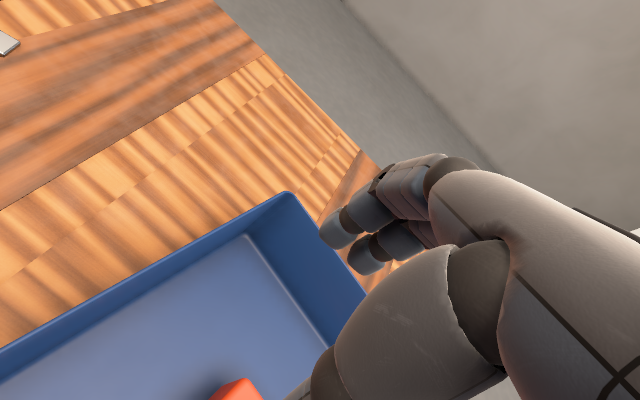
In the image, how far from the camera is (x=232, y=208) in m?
0.588

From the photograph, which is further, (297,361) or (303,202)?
(303,202)

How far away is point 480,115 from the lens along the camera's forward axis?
2468mm

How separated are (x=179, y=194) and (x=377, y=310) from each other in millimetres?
512

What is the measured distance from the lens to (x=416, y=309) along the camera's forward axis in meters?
0.071

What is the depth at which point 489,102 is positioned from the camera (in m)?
2.404

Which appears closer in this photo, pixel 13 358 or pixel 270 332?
pixel 13 358

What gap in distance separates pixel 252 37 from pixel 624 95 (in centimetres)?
205.0

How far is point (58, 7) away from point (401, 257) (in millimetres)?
667

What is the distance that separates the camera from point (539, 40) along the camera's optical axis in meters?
2.125

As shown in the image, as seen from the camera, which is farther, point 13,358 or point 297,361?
point 297,361

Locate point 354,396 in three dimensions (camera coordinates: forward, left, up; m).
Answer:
(0.078, -0.007, -0.040)

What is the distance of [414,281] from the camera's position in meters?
0.073

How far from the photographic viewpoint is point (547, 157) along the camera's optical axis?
2.466 metres

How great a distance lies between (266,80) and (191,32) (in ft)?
0.549

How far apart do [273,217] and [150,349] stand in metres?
0.217

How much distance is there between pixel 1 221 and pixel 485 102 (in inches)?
99.26

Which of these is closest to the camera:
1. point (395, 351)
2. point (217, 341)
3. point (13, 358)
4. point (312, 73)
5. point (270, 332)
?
point (395, 351)

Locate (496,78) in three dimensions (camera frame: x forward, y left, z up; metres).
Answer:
(2.312, -1.067, 0.735)

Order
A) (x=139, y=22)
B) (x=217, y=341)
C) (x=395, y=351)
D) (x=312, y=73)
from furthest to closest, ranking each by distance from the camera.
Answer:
(x=312, y=73), (x=139, y=22), (x=217, y=341), (x=395, y=351)

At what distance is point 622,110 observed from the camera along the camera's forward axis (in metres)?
2.170

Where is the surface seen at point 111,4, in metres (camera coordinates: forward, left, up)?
(0.640, 0.349, 0.328)

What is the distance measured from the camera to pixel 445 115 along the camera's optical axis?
100.13 inches
